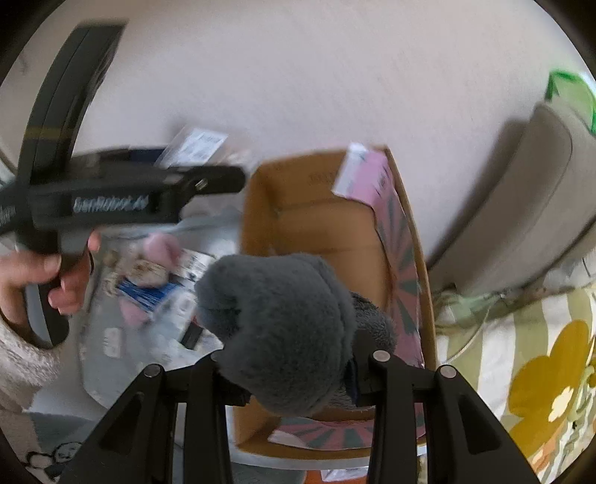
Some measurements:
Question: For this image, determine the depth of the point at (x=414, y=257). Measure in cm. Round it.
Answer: 18 centimeters

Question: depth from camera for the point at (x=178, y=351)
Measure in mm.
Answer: 265 millimeters

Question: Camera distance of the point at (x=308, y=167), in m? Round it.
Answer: 0.26 meters

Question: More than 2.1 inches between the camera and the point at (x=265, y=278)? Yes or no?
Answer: yes

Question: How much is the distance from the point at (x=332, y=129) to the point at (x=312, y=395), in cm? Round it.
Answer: 24 centimeters

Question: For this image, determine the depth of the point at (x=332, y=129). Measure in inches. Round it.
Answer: 9 inches

